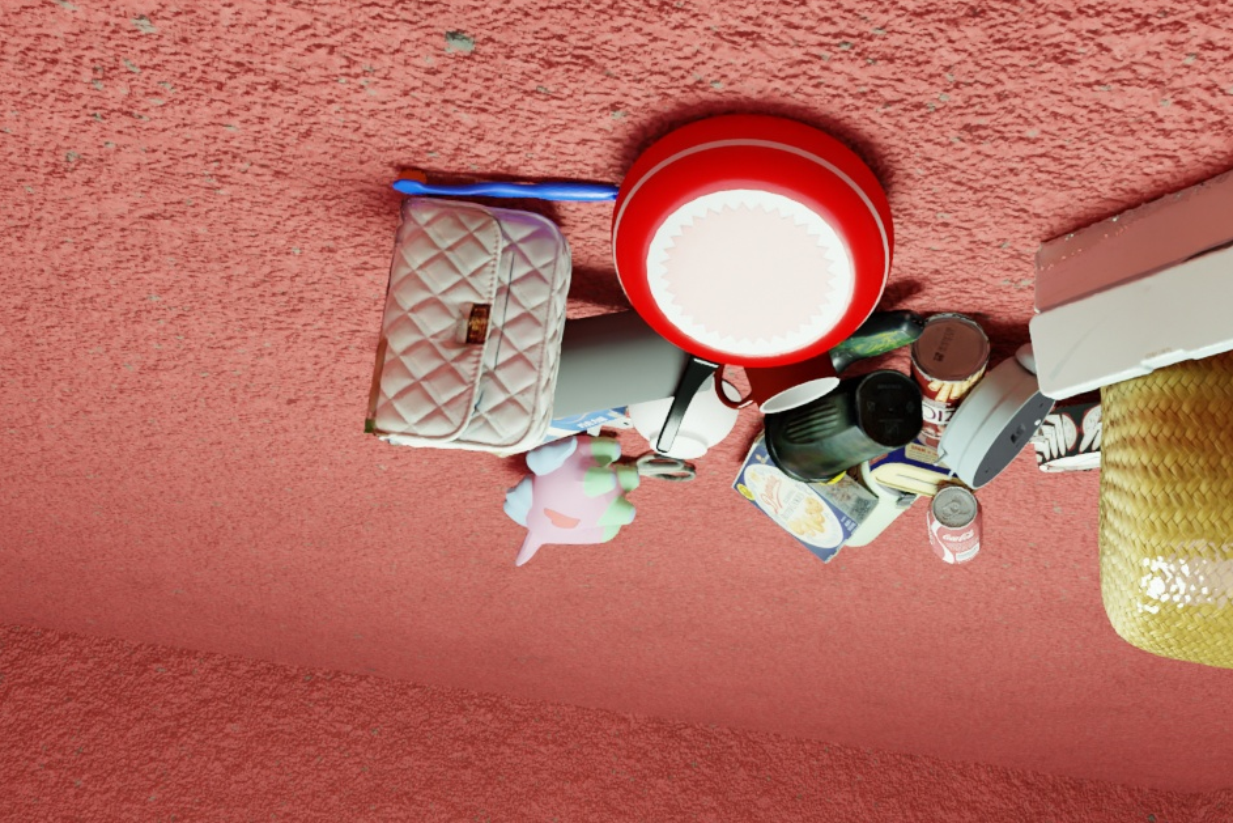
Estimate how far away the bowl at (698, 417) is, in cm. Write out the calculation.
Edges: (635, 429), (739, 392)
Physical span across the view: about 11.3 cm
Apparent span = sqrt((739 - 635)^2 + (429 - 392)^2) = 110 px
Focal length: about 1200 px
Distance = focal length * physical span / apparent span = 1200 * 11.3 / 110 = 123.3 cm
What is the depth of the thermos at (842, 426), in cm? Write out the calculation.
Edges: (771, 459), (920, 390)
Physical span across the view: about 15.6 cm
Apparent span = sqrt((920 - 771)^2 + (459 - 390)^2) = 164 px
Distance = focal length * physical span / apparent span = 1200 * 15.6 / 164 = 114.1 cm
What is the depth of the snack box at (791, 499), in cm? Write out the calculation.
Edges: (749, 449), (853, 533)
Physical span across the view: about 14.8 cm
Apparent span = sqrt((853 - 749)^2 + (533 - 449)^2) = 134 px
Distance = focal length * physical span / apparent span = 1200 * 14.8 / 134 = 132.5 cm
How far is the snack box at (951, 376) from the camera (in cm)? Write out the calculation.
Edges: (986, 334), (918, 438)
Physical span across the view: about 11.3 cm
Apparent span = sqrt((986 - 918)^2 + (438 - 334)^2) = 124 px
Distance = focal length * physical span / apparent span = 1200 * 11.3 / 124 = 109.4 cm
